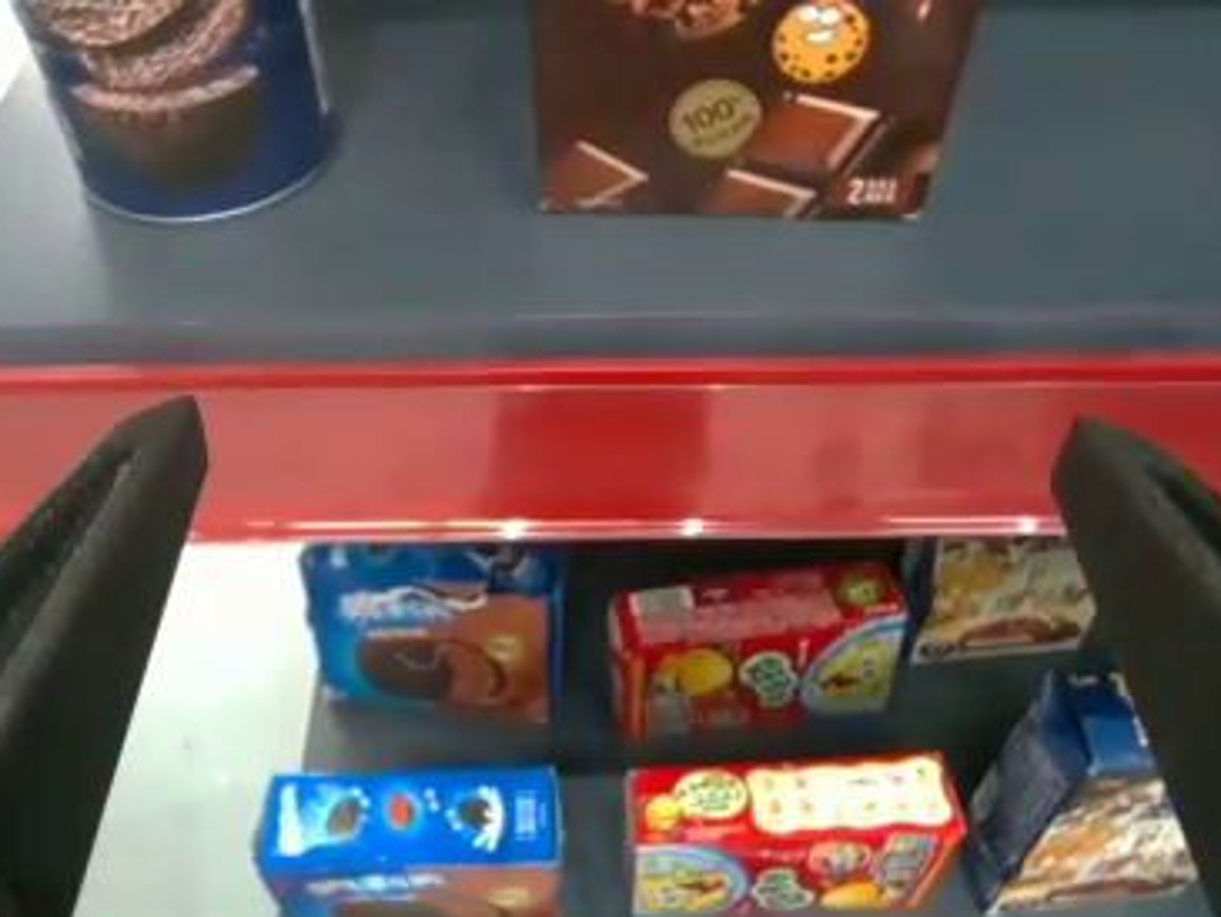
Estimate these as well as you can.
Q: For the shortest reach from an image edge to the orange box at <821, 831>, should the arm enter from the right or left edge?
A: right
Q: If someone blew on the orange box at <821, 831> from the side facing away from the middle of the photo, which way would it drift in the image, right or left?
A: left
